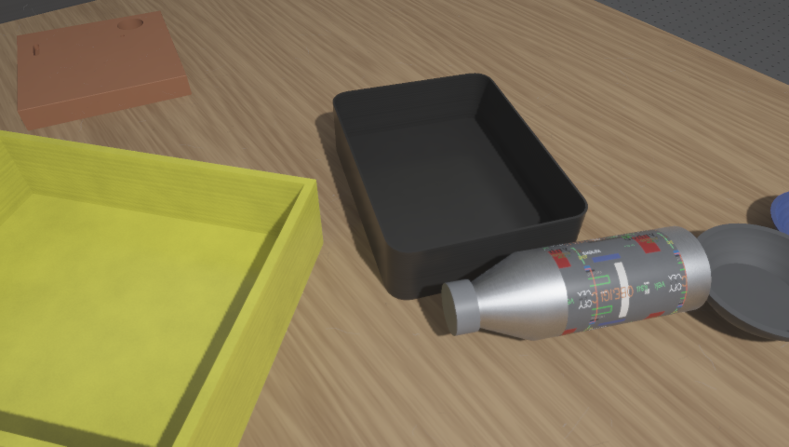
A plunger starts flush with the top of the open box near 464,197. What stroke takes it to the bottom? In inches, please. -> about 1.7 inches
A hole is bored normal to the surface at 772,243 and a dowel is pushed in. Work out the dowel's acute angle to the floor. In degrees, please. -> about 29°
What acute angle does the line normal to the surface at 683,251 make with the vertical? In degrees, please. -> about 15°
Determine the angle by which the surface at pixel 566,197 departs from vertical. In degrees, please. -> about 0°
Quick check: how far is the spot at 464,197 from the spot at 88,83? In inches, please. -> about 13.4 inches
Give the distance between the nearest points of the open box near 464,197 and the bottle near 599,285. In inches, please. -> about 0.3 inches
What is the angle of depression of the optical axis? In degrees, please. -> about 45°
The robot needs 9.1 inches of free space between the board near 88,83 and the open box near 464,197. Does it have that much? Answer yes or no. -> no
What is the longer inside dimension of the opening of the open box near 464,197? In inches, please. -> about 6.7 inches
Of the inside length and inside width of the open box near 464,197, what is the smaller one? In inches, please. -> about 5.0 inches
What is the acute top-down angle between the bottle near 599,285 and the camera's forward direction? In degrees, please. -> about 77°
